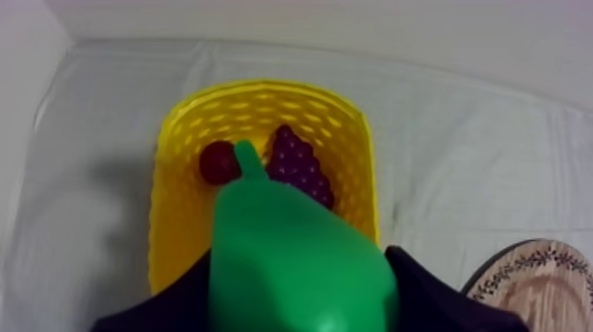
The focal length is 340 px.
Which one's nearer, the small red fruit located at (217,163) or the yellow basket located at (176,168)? The yellow basket.
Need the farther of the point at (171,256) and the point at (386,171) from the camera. The point at (386,171).
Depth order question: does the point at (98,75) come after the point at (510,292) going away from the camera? Yes.
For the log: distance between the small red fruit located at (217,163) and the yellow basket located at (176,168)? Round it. 6cm.
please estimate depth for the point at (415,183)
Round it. 41cm.
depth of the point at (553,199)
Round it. 41cm.
